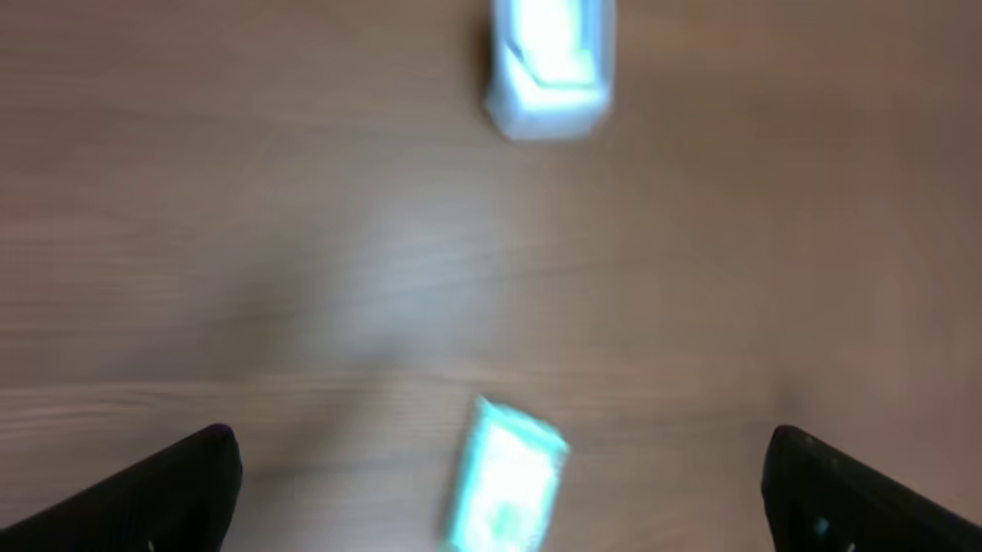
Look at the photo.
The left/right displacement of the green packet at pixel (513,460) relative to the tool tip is 0.7 inches right.
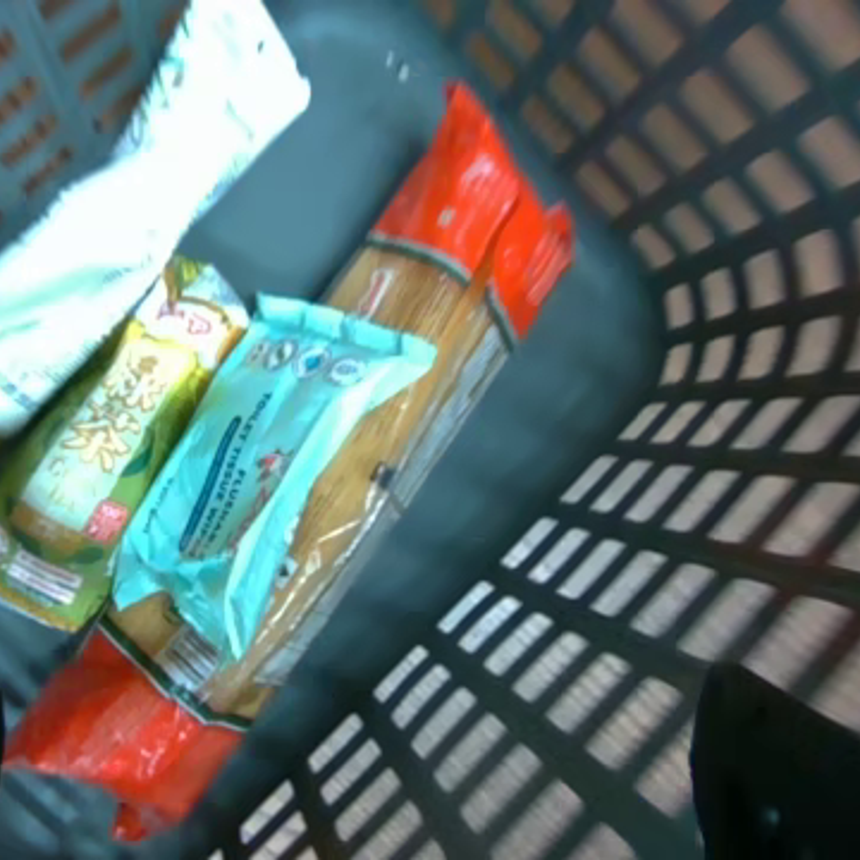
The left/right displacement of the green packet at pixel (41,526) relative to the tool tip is 3.9 inches left.
